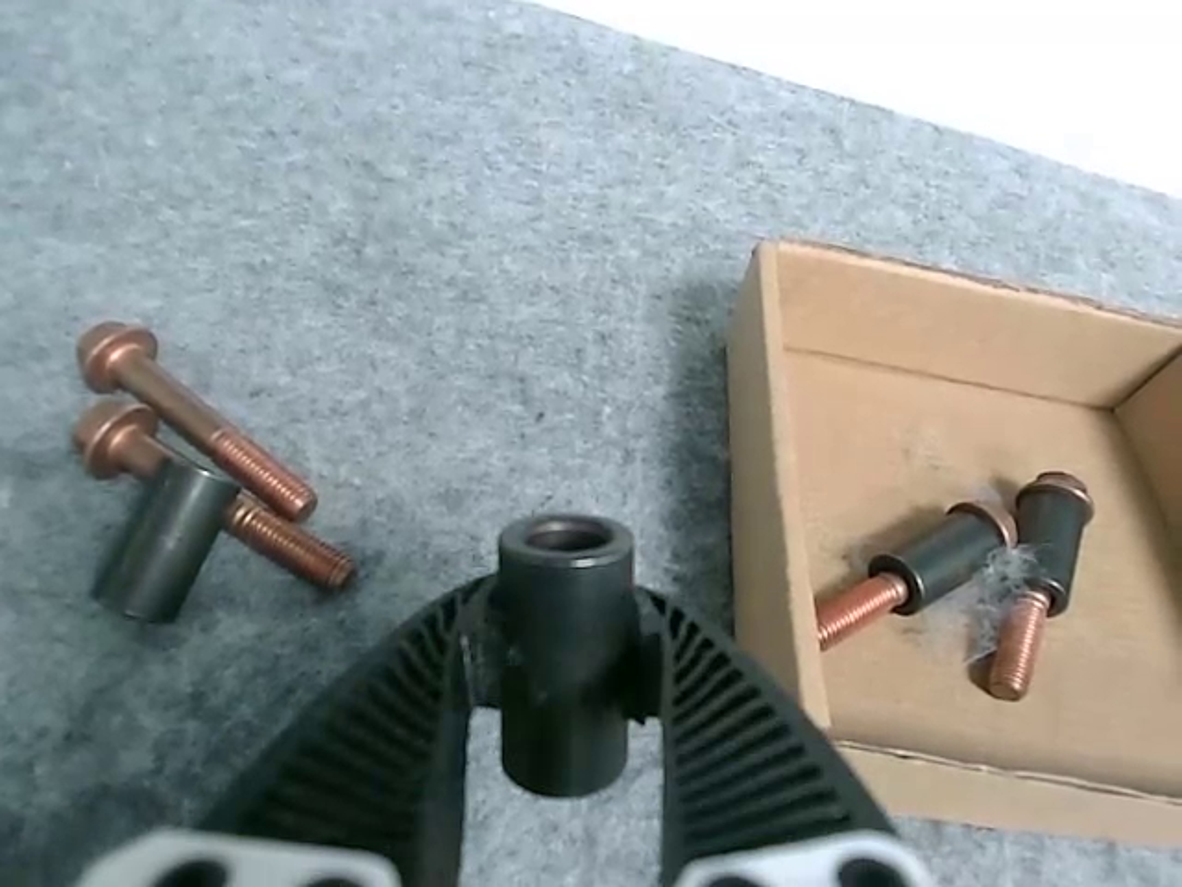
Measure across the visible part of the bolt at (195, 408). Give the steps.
True size ≈ 6.8 cm
Opposite edges: (83, 334), (309, 485)
Size in pixels = sqrt((309 - 83)^2 + (485 - 334)^2) = 272 px
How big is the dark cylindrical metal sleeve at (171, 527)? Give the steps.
True size ≈ 3.4 cm
Opposite edges: (126, 616), (202, 468)
Size in pixels = sqrt((202 - 126)^2 + (616 - 468)^2) = 166 px
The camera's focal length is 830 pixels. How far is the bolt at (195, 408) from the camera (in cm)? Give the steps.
Distance = focal length * true size / size in pixels = 830 * 6.8 / 272 = 20.8 cm
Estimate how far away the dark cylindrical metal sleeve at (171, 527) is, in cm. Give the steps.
Distance = focal length * true size / size in pixels = 830 * 3.4 / 166 = 17.0 cm
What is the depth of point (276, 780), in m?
0.079
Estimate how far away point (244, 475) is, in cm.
20.3
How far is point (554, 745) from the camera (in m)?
0.114
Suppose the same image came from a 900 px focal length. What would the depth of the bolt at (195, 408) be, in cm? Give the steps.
Distance = focal length * true size / size in pixels = 900 * 6.8 / 272 = 22.5 cm
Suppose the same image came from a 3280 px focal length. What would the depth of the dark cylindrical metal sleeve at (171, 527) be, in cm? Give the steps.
Distance = focal length * true size / size in pixels = 3280 * 3.4 / 166 = 67.2 cm
